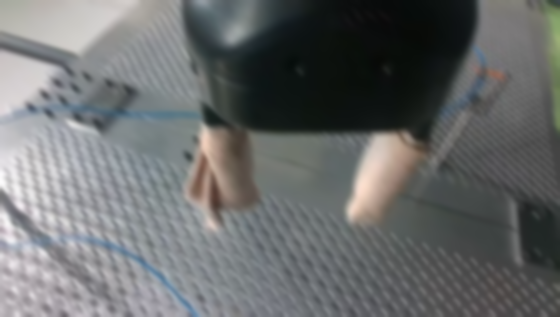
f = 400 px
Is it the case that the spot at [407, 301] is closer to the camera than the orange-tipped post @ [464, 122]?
Yes.

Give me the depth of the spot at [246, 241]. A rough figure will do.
The camera is 48 centimetres from the spot at [246, 241].

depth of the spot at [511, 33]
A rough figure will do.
Roughly 85 centimetres from the viewpoint.

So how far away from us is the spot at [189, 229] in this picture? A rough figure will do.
48 centimetres, roughly.

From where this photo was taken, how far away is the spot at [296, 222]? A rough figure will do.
Maybe 50 centimetres.

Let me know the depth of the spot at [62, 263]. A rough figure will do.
About 43 centimetres.

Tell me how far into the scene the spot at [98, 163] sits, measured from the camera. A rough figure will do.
I'd say 52 centimetres.

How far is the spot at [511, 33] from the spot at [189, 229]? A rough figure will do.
My estimate is 79 centimetres.

